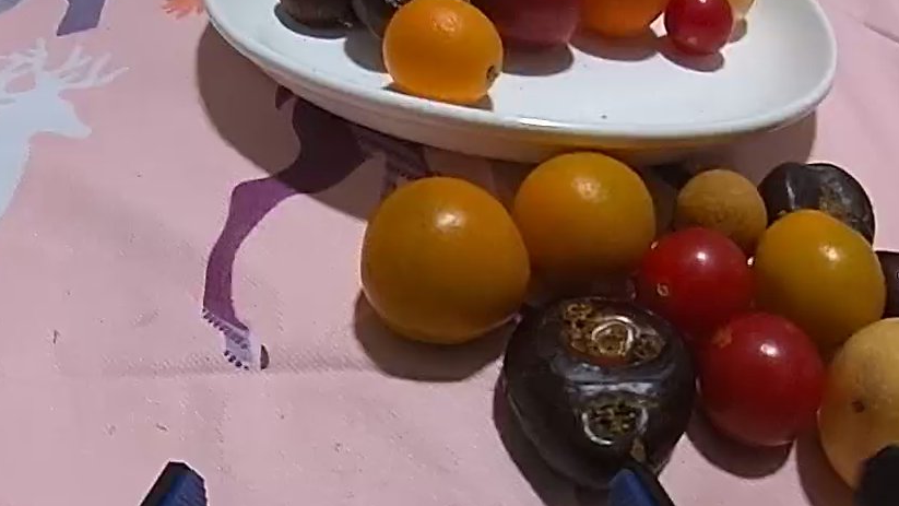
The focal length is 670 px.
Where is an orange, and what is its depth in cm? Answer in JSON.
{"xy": [442, 251], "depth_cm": 14.2}
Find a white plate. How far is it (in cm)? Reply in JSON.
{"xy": [630, 98], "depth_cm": 21.9}
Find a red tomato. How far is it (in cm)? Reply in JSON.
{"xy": [757, 369], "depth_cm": 12.8}
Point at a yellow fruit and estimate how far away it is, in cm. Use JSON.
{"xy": [897, 379], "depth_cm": 11.1}
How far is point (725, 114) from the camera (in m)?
0.212
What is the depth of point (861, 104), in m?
0.237
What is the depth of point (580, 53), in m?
0.238
